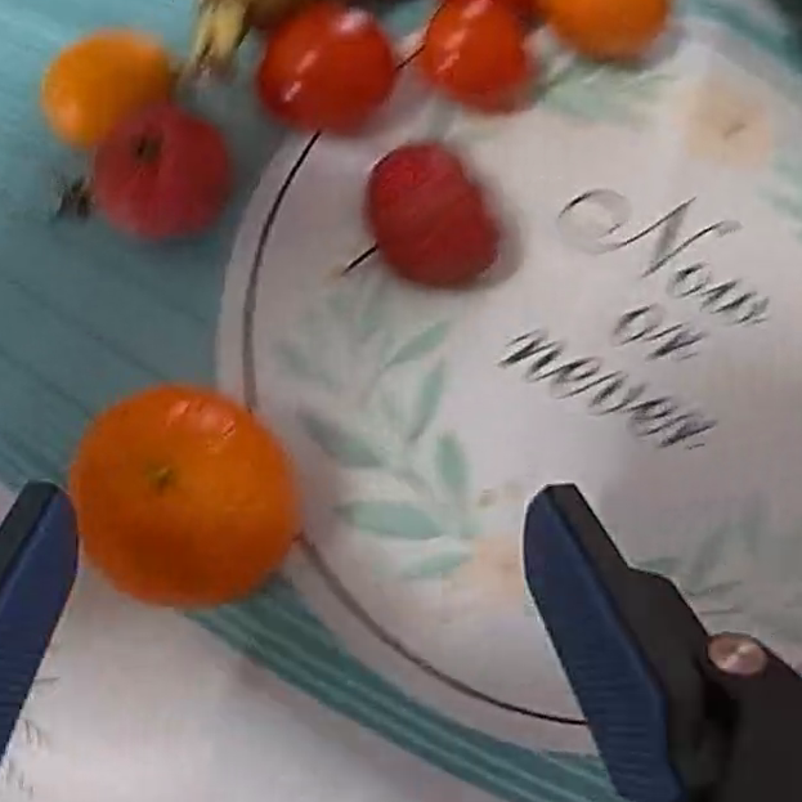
(1) Which way would a fan aimed from the small red fruit @ <429, 215> at the red apple @ <161, 170> push the air, left or right as seen by the camera?
Solution: left
(2) If the image is given a quarter turn counterclockwise, would the red apple @ <161, 170> end up below or above the small red fruit @ <429, 215>?
Solution: below
(3) Imagine arms parked at each side of the frame. Which arm, right or left, would need to stretch more to reach the white round plate @ <747, 497>?
Solution: left
